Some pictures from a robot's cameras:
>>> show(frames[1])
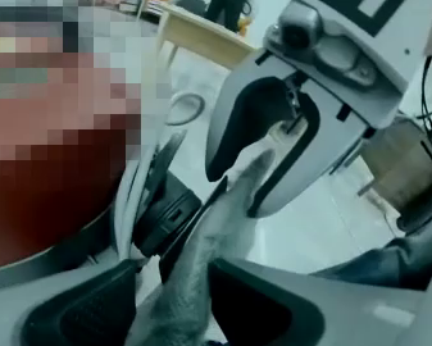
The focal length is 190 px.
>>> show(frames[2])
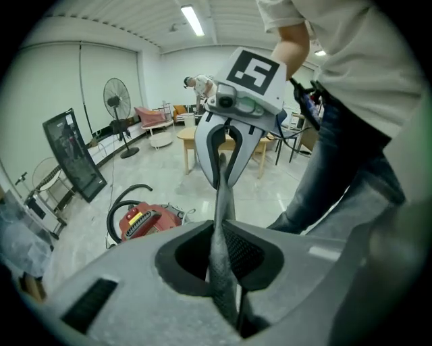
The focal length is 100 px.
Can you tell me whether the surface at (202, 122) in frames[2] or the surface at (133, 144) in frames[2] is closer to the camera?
surface at (202, 122) in frames[2]
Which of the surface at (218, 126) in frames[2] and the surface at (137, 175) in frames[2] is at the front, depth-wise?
surface at (218, 126) in frames[2]
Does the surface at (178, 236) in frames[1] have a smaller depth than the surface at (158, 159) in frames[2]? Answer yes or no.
Yes.
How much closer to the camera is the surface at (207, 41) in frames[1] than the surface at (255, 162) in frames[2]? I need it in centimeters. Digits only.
68.6
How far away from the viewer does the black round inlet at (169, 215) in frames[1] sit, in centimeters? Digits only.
11.4
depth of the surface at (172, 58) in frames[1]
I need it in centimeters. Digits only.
111.5
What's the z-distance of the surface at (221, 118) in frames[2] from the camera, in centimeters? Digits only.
14.0
